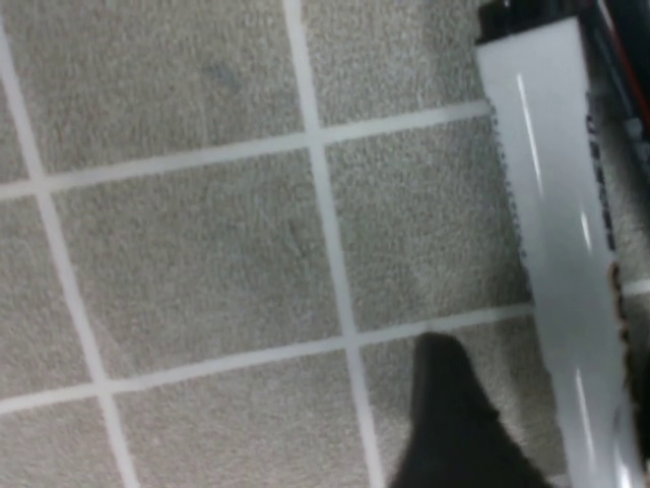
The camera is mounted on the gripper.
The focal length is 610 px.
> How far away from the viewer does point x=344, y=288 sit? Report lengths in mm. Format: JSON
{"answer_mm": 111}
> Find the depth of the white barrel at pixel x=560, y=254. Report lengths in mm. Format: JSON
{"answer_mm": 101}
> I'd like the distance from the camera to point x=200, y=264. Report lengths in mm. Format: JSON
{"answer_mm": 109}
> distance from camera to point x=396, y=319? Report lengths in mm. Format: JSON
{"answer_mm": 113}
